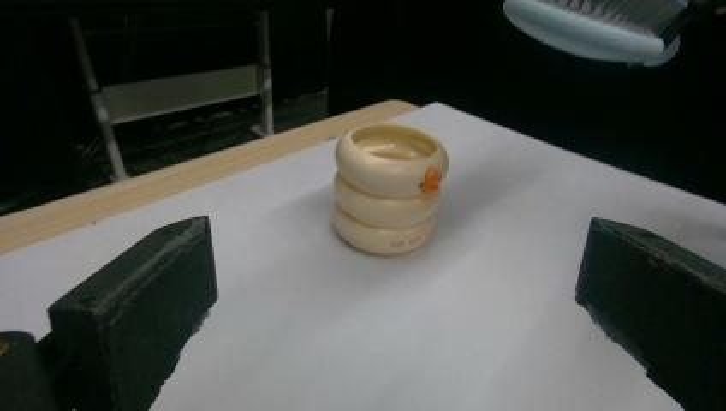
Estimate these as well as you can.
sensor-to-top edge there at (x=591, y=26) distance: 17 centimeters
farther from camera (the surface at (x=526, y=363) vs the surface at (x=233, y=269)): the surface at (x=233, y=269)
nearer of the surface at (x=343, y=326) and the surface at (x=382, y=242): the surface at (x=343, y=326)
depth diff the surface at (x=303, y=220) - the surface at (x=196, y=348): 13 centimeters
the surface at (x=267, y=144) depth estimate: 56 centimeters
Euclidean the top edge there at (x=591, y=26)–the surface at (x=196, y=348): 30 centimeters
